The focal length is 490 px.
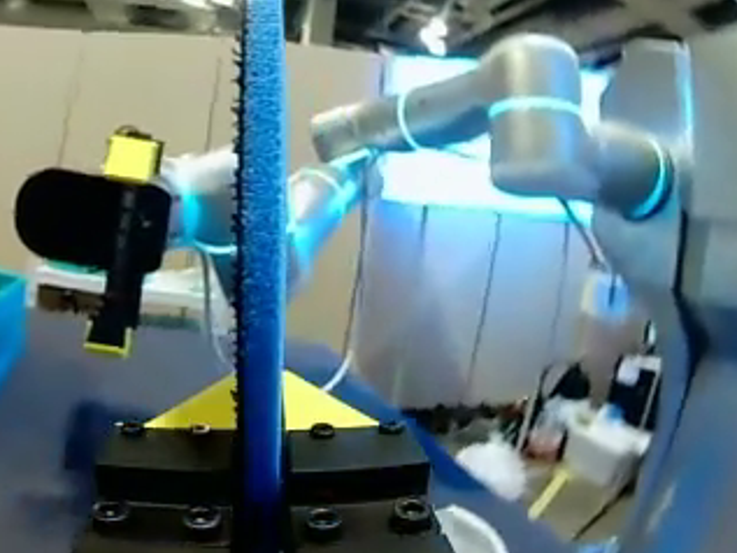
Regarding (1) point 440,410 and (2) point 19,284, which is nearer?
(2) point 19,284

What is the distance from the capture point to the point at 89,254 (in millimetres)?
298

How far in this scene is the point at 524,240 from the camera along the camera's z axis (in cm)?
271.8

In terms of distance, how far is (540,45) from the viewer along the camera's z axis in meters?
0.498

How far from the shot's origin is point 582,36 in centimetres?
597.1

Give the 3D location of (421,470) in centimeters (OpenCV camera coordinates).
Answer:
(1.1, 3.4, 8.2)

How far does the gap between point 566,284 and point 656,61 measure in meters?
2.434

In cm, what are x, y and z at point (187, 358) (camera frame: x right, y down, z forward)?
(-34.1, 16.8, 89.8)

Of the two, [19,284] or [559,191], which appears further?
[19,284]

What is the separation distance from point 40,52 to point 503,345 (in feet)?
10.042

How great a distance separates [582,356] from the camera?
290.8 cm

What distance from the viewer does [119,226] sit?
0.298 m

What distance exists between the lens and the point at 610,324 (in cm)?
277.8

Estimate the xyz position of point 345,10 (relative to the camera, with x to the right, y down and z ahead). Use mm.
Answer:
(-219, -3903, 6525)

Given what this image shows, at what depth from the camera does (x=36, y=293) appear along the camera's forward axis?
1593 millimetres

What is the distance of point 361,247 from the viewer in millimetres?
2403

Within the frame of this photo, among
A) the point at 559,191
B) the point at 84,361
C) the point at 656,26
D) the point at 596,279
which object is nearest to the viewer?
the point at 559,191

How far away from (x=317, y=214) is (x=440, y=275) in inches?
78.19

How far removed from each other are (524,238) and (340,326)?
115.1 centimetres

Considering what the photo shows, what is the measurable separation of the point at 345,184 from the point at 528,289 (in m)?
2.284

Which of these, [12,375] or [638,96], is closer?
[12,375]

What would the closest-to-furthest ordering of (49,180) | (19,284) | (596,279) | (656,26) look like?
(49,180), (19,284), (596,279), (656,26)

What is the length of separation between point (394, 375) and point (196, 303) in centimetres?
121.2
